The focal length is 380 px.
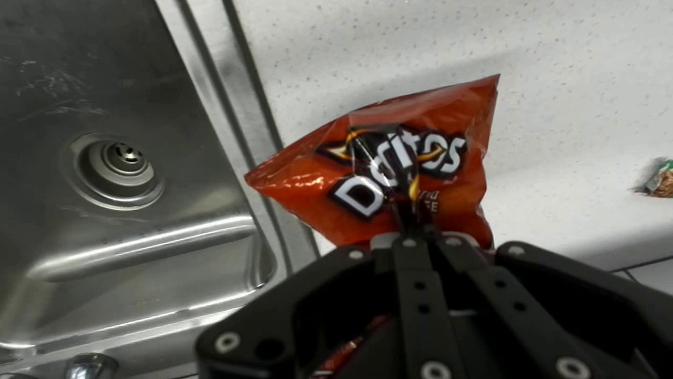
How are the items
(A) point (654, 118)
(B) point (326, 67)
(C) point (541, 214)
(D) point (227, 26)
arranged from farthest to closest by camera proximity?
(C) point (541, 214) → (A) point (654, 118) → (B) point (326, 67) → (D) point (227, 26)

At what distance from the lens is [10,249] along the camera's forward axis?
0.505 m

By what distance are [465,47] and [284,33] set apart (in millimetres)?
146

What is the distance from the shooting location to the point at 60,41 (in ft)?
1.253

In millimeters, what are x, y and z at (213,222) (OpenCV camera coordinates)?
(-172, 51, 522)

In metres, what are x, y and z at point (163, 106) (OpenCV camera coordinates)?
(-0.199, -0.088, 0.432)

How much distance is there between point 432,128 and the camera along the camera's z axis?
145 millimetres

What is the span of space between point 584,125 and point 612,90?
38 millimetres

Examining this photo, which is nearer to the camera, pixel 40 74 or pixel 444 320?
pixel 444 320

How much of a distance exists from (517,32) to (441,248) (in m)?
0.261

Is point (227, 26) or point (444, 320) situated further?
point (227, 26)

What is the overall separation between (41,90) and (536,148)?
0.519m

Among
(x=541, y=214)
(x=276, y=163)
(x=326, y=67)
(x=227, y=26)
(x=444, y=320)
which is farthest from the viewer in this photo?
(x=541, y=214)

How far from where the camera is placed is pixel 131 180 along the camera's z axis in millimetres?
517

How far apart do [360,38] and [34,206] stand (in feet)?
1.547

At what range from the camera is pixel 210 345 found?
8.3 cm

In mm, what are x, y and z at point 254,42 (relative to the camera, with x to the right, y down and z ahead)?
(-64, -106, 286)

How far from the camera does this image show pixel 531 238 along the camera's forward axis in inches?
18.41

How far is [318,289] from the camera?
103 millimetres

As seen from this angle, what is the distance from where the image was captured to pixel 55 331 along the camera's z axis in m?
0.478

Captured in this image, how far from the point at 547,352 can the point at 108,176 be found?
0.560m

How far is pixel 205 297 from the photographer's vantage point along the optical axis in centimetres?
48.4

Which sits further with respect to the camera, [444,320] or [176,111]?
[176,111]
